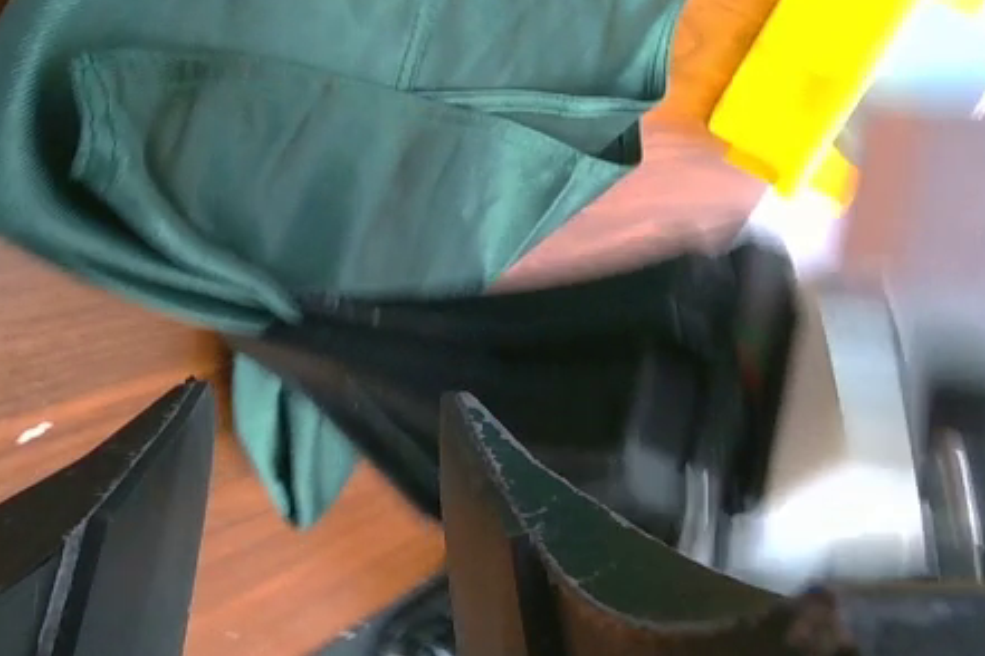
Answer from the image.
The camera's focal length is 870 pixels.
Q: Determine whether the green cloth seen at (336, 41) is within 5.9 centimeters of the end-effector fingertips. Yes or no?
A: no
